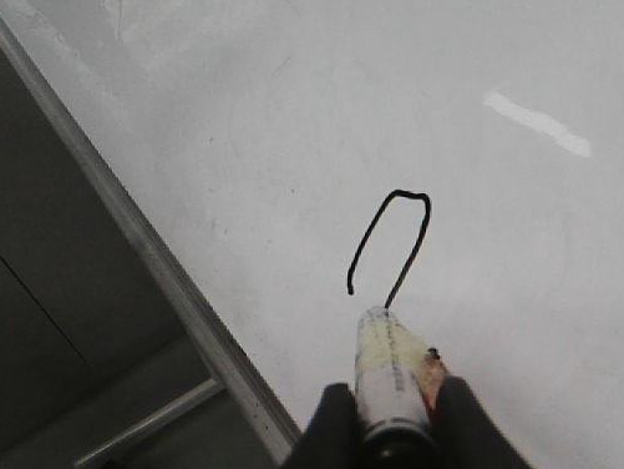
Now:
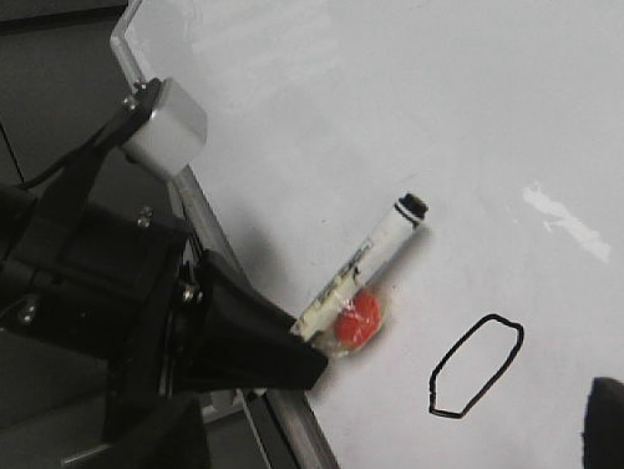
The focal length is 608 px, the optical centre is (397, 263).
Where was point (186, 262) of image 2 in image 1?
moved
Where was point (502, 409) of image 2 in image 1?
[423, 292]
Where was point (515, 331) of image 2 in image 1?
[421, 202]
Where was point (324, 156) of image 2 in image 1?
[195, 68]
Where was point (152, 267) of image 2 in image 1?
moved
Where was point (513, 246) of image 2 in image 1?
[402, 106]
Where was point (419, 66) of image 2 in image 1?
out of view
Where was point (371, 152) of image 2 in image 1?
[240, 47]
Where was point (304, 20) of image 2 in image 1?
out of view
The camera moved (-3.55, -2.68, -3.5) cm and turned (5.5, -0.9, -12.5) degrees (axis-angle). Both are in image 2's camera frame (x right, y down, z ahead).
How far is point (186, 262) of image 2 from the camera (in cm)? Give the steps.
Same point in image 1: it moved, so can't triangulate
Depth by eye ≈ 28.4 cm
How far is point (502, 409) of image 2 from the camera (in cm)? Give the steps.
Same point in image 1: (423, 292)
Lens distortion: small
Without the rotation = (423, 292) rotated by (-5.5, 0.9, 12.5) degrees = (419, 357)
Shift in x = 419 − 502 = -83 px
Pixels from centre = 419 − 397 = 22 px
Depth = (focal length × move right − pixels from centre × move ahead) / shift = (608 × (-3.55) − 22 × (-3.5)) / (-83) = (-2158.4 − (-77)) / (-83) = -2081.4 / (-83) = 25.1 cm
